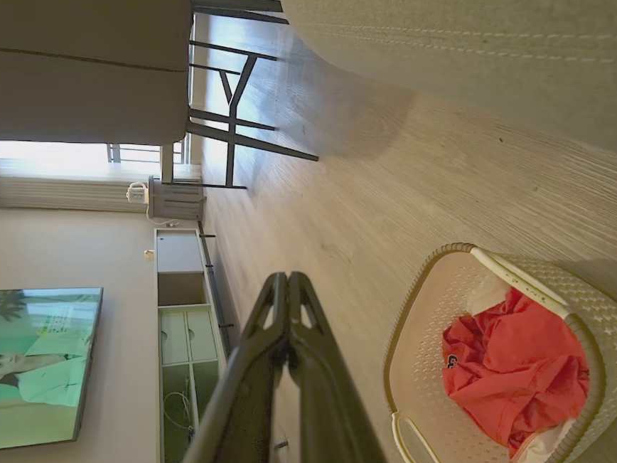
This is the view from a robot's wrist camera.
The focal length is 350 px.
[request] Estimate the camera's range to point [503, 376]. Round it.
[reply] 17 inches
[request] basket visible? (Y/N)
[reply] Y
[request] If I'm looking through this camera, how far away is the TV? Round it.
[reply] 71 inches
[request] Please tell me the depth of point [139, 81] as seen from the camera. Round it.
[reply] 32 inches
